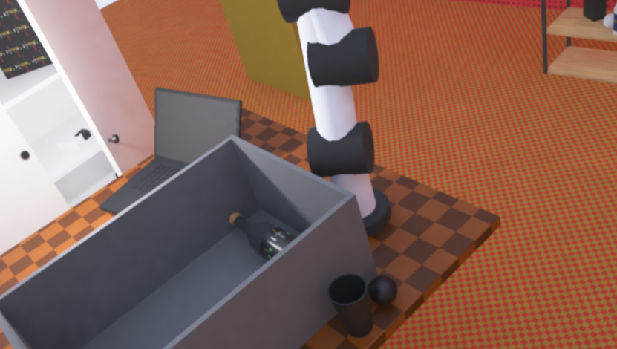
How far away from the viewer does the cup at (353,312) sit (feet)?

Seen from the camera, the cup at (353,312) lies at a depth of 3.6 feet.

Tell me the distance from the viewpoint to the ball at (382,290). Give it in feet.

The depth at the ball at (382,290) is 3.8 feet.

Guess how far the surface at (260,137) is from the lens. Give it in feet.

Relative to the camera, the surface at (260,137) sits at a depth of 5.8 feet.

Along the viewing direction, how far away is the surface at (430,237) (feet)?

The camera is separated from the surface at (430,237) by 4.3 feet.

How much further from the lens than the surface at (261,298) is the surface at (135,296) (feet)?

The depth of the surface at (135,296) exceeds that of the surface at (261,298) by 1.0 feet.

